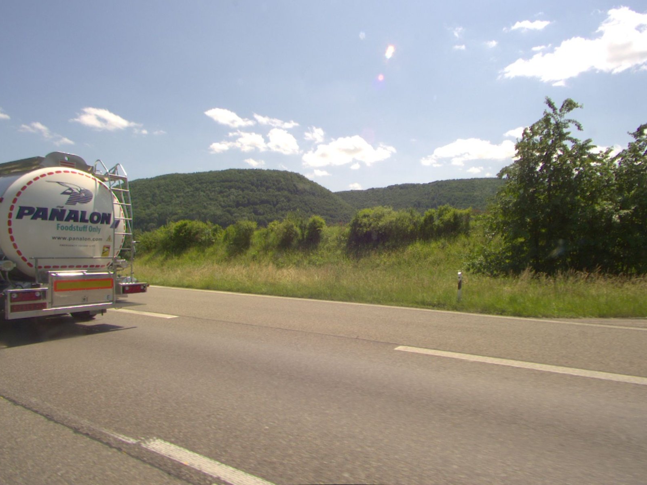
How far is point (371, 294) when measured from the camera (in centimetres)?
1347

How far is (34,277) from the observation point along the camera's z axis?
8.22m

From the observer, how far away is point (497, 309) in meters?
10.8

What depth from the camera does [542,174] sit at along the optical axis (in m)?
18.5

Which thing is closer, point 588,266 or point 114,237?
point 114,237

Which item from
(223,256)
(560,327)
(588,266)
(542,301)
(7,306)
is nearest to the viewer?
(7,306)

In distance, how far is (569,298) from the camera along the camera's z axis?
11.3 meters

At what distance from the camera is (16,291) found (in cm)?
644

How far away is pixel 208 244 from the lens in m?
42.9

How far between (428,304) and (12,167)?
1072cm

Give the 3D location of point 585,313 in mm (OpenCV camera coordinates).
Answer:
(6928, 1820, 10201)

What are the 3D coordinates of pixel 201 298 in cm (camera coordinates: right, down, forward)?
(-426, 189, 1400)

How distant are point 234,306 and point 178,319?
258cm

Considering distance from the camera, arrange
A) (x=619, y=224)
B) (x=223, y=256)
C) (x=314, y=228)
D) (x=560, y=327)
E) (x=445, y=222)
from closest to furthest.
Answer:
(x=560, y=327) → (x=619, y=224) → (x=445, y=222) → (x=314, y=228) → (x=223, y=256)

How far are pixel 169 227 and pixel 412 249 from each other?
103 feet

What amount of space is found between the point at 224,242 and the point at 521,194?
3054cm

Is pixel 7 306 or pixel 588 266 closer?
pixel 7 306

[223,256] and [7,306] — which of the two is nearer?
[7,306]

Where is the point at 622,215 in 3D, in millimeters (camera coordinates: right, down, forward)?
(11504, -1007, 14802)

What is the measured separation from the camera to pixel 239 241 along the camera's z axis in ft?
133

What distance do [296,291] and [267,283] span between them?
2031 mm

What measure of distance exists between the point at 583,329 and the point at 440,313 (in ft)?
10.8

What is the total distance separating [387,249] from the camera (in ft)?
99.4
